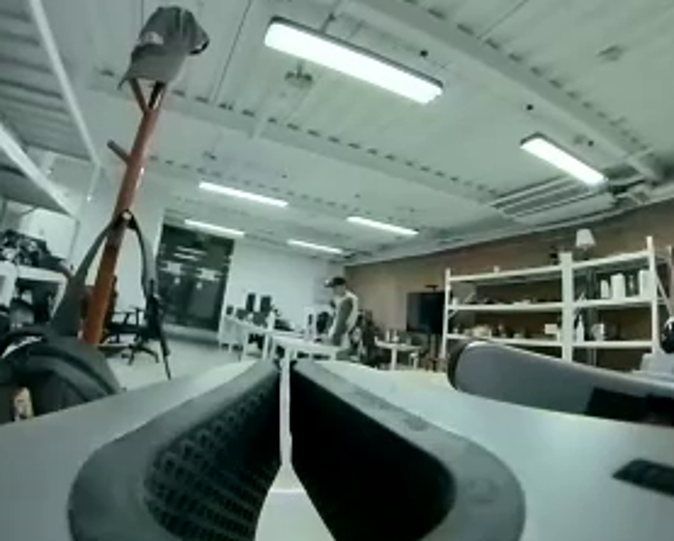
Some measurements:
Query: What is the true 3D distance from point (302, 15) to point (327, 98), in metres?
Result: Estimated: 0.96 m.
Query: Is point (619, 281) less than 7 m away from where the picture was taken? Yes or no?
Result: yes
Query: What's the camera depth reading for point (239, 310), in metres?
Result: It's about 5.07 m away.
